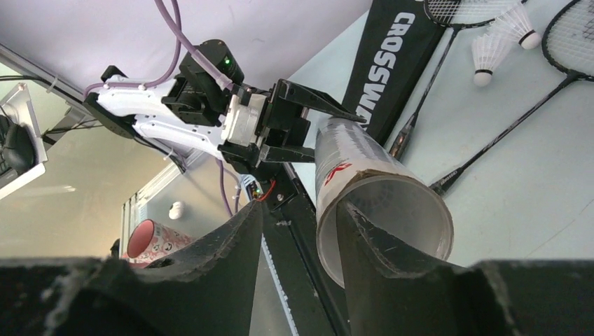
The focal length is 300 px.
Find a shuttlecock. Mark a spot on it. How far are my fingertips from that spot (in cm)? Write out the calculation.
Where the fingertips would meet: pixel (298, 204), depth ≈ 14.9 cm
Shuttlecock: pixel (492, 47), depth ≈ 49.9 cm
Ahead = object depth - fingertip depth = 49.9 - 14.9 = 35.0 cm
Right of the fingertips ≈ 32.3 cm
Down from the fingertips ≈ -22.1 cm
Straight-line distance = √(ahead² + right² + down²) = √(35.0² + 32.3² + (-22.1)²) = 52.5 cm
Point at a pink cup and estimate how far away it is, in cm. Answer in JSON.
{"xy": [155, 241], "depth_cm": 63.0}
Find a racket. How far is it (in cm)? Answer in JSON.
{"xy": [568, 38], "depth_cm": 47.4}
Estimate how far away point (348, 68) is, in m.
0.73
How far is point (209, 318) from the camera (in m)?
0.07
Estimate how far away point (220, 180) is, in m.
0.75
